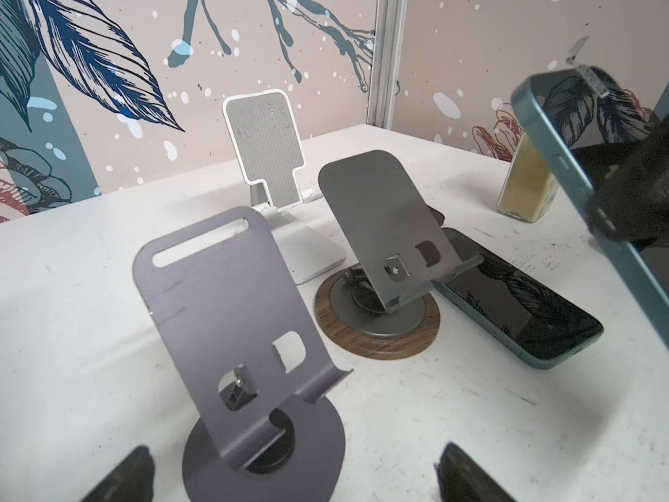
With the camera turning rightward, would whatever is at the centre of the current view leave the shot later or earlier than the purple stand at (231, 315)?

Later

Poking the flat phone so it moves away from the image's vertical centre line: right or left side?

Left

